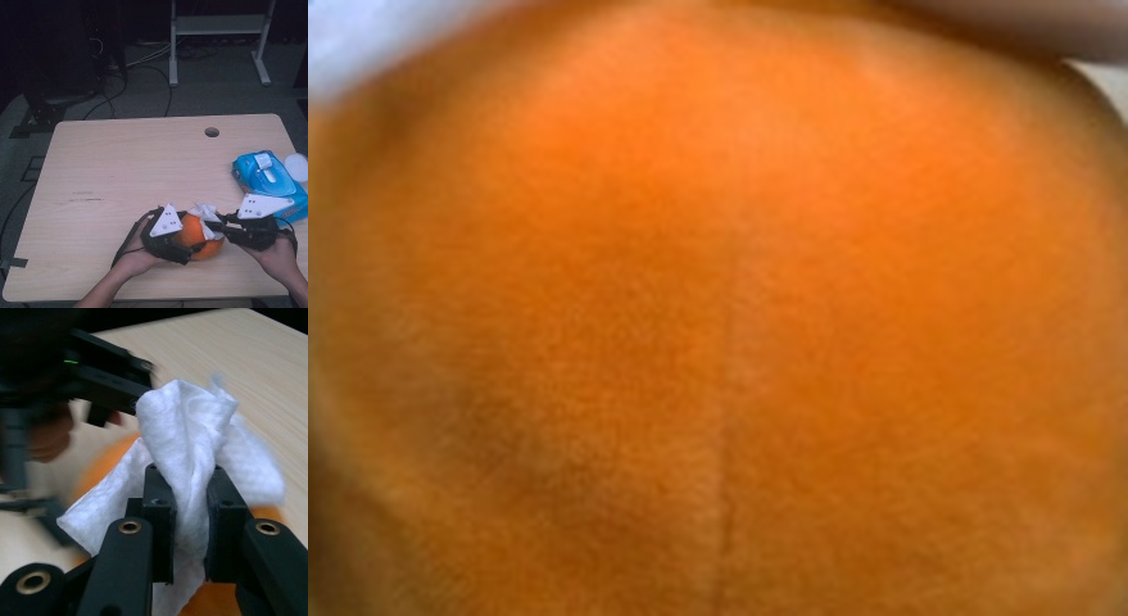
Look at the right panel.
Query: please estimate depth for the orange plush ball at (727, 328)
Measure in mm. Just the number.
Result: 66
Query: From this vantage point, how far off is the spot at pixel (450, 296)? Measure in mm. Just the number.
Result: 68
Query: What's the range from the camera to the spot at pixel (396, 11)? Measure in mm. Just the number.
Result: 68
Query: Estimate how far from the lens the spot at pixel (504, 224) is. Measure in mm. Just the number.
Result: 67
Query: Estimate the camera's range to the spot at pixel (427, 337). Measure in mm. Just the number.
Result: 68
